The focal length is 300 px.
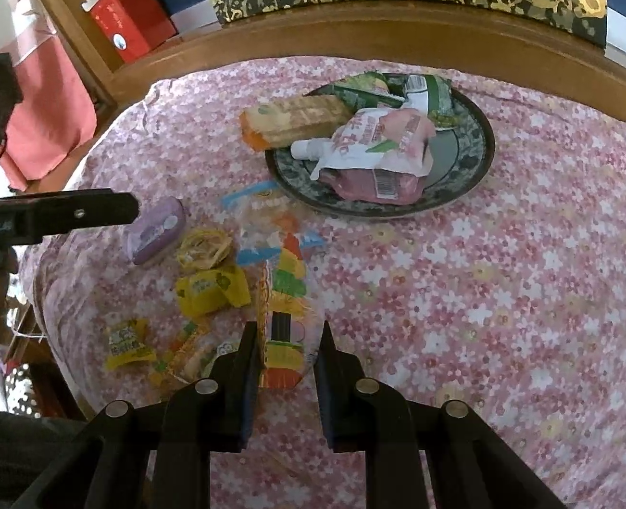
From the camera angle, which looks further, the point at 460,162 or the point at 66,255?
the point at 66,255

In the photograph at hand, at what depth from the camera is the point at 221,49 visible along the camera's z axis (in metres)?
0.324

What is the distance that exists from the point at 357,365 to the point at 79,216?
0.150m

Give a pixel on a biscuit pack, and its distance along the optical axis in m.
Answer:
(298, 119), 0.209 m

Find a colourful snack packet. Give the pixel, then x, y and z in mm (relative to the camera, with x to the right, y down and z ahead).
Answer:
(286, 345), at (-8, 29, 90)

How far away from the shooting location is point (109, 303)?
0.602 feet

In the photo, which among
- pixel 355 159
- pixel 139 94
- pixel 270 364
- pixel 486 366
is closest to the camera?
pixel 270 364

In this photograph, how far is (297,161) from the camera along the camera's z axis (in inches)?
8.71

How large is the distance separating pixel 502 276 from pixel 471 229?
0.034 m

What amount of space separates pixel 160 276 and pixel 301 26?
29.1cm

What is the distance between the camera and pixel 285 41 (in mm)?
278

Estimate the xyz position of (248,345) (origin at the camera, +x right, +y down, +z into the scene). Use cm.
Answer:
(-2.1, 3.1, 9.4)

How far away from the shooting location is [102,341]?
0.512ft

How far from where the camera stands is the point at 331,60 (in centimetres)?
26.6

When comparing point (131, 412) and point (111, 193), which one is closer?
point (131, 412)

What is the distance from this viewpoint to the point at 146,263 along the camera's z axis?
20.7cm

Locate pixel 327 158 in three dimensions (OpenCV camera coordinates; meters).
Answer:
(0.010, -0.059, 0.175)

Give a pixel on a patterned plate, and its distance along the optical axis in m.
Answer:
(471, 157), 0.178 m

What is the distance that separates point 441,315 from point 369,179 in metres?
0.085

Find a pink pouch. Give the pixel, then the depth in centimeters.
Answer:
(380, 147), 16.0 centimeters

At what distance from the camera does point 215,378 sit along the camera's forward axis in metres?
0.080
